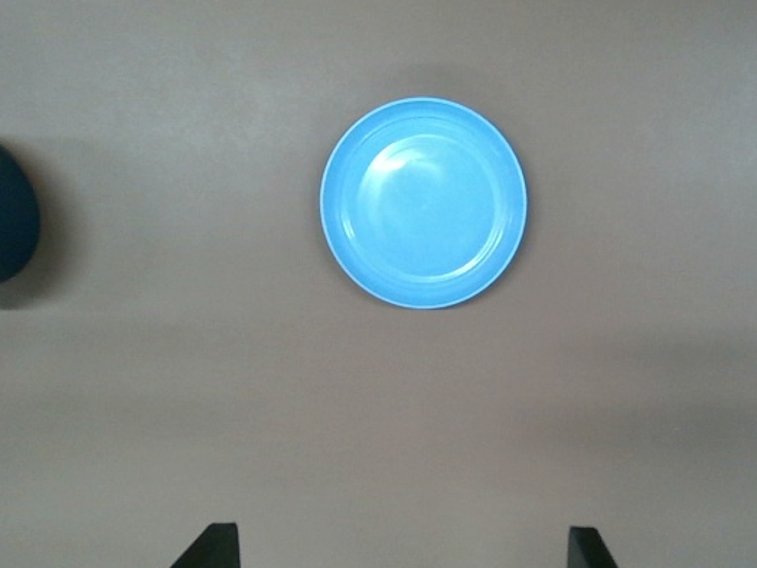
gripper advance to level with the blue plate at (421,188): 15.9 in
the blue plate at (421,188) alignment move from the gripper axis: left: 0.4 in and up: 6.2 in
